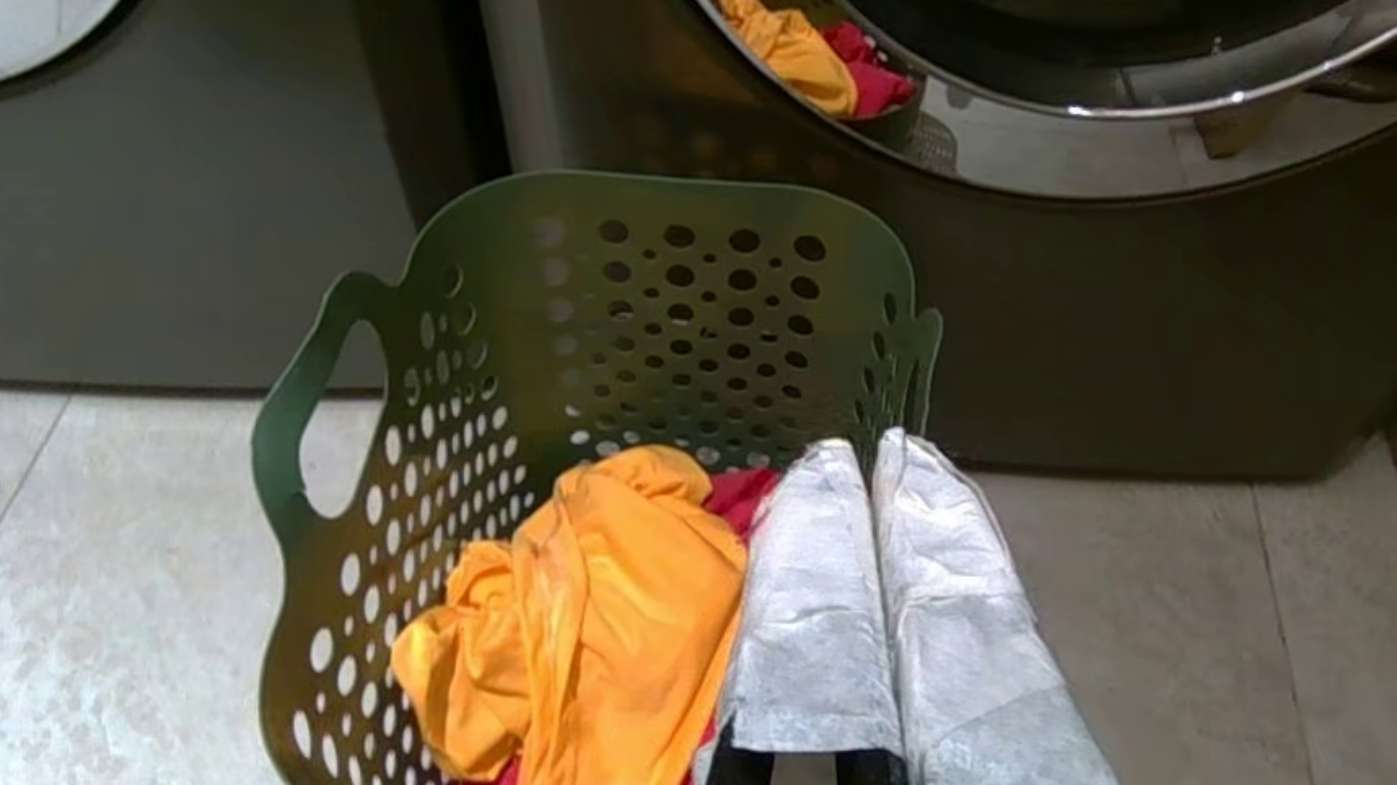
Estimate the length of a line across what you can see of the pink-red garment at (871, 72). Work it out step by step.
Actual size ≈ 4.7 cm
Endpoints: (857, 27), (883, 109)
Apparent size = √((883 - 857)² + (109 - 27)²) = 86 px
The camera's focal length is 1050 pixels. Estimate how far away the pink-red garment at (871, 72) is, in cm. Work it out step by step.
Depth = focal length · actual size / apparent size = 1050 · 4.7 / 86 = 57.4 cm
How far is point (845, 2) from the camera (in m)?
0.539
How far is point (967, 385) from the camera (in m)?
0.787
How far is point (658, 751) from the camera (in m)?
0.614
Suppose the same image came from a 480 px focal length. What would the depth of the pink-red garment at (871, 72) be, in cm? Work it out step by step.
Depth = focal length · actual size / apparent size = 480 · 4.7 / 86 = 26.2 cm
